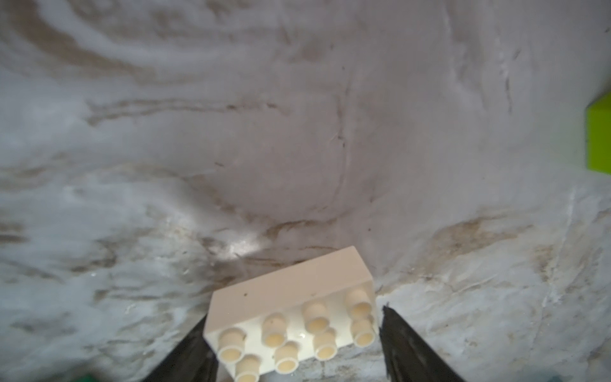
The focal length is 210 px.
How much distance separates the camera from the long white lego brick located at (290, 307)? 7.3 cm.
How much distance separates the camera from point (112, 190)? 7.0 cm.
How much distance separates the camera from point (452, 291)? 12.0 cm.
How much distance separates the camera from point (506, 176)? 9.4 cm.
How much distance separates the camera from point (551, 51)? 7.5 cm.
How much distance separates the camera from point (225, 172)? 7.4 cm.
